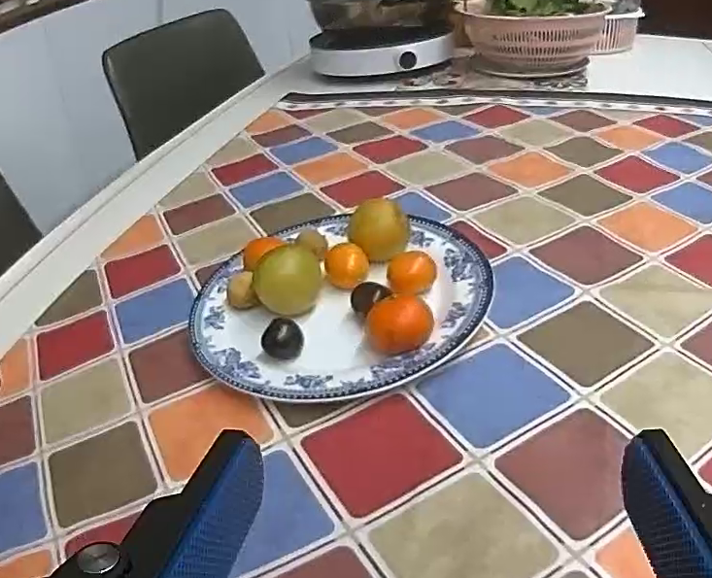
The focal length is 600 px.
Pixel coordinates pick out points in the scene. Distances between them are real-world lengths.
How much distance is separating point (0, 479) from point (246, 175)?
0.432 metres

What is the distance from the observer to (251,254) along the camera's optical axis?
0.448 meters

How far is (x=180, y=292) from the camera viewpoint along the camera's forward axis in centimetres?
48.1

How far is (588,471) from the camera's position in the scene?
27.9 centimetres

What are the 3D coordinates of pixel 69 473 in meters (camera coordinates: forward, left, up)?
(0.330, 0.181, -0.113)

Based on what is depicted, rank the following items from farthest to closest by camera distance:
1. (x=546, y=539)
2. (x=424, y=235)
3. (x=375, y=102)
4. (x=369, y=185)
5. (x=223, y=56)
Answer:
1. (x=223, y=56)
2. (x=375, y=102)
3. (x=369, y=185)
4. (x=424, y=235)
5. (x=546, y=539)

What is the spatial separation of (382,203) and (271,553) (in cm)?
27.0

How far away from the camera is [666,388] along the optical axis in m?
0.314

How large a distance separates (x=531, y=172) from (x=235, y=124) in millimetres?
450

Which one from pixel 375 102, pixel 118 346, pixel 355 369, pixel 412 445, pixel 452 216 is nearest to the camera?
pixel 412 445

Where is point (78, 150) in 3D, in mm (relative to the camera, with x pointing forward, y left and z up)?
(1231, 637, 304)

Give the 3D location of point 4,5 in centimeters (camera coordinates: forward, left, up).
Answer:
(125.3, 95.6, 72.1)

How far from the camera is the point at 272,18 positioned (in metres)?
1.932

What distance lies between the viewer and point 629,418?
0.302 metres

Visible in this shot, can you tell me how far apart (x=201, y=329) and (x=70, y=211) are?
3.299 ft

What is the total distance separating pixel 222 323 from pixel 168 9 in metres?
1.348

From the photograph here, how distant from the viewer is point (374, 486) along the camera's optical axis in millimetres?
297

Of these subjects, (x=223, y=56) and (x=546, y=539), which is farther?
(x=223, y=56)

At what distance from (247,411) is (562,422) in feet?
0.610

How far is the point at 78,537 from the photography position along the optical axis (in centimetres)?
29.0

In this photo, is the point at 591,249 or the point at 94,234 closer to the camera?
the point at 591,249

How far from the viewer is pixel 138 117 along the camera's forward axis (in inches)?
37.89

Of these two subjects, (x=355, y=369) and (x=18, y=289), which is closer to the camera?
(x=355, y=369)
